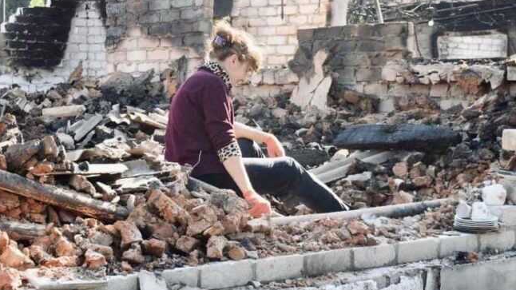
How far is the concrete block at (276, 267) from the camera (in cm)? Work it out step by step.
Opposite edges: (255, 270), (303, 265)
Actual size: about 23.9 cm
Apparent size = sqrt((303 - 255)^2 + (270 - 265)^2) = 48 px
Focal length: about 800 px
Distance = focal length * actual size / apparent size = 800 * 23.9 / 48 = 398.3 cm
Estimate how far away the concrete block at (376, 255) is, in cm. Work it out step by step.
Opposite edges: (353, 259), (395, 253)
Actual size: about 23.1 cm
Apparent size = sqrt((395 - 353)^2 + (259 - 253)^2) = 42 px
Distance = focal length * actual size / apparent size = 800 * 23.1 / 42 = 440.0 cm
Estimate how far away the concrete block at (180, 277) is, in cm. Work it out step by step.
Opposite edges: (161, 276), (199, 276)
Actual size: about 17.4 cm
Apparent size = 199 - 161 = 38 px
Distance = focal length * actual size / apparent size = 800 * 17.4 / 38 = 366.3 cm
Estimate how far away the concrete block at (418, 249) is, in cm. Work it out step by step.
Opposite edges: (396, 254), (439, 246)
Actual size: about 24.3 cm
Apparent size = sqrt((439 - 396)^2 + (254 - 246)^2) = 44 px
Distance = focal length * actual size / apparent size = 800 * 24.3 / 44 = 441.8 cm
